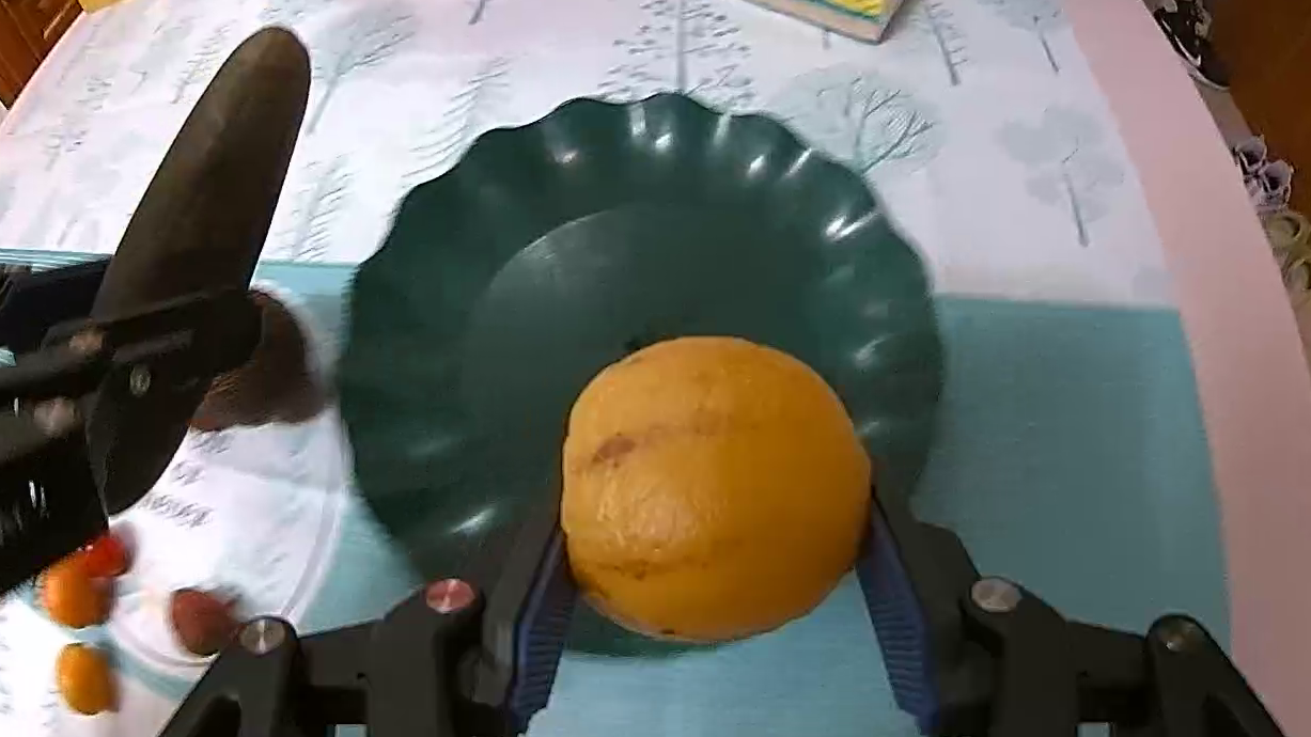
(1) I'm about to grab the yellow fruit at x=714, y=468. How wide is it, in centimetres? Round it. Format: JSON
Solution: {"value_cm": 5}
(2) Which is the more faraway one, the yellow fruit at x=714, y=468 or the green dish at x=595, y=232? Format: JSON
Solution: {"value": "green dish"}
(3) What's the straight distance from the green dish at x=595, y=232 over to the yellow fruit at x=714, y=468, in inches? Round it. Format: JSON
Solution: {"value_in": 8}
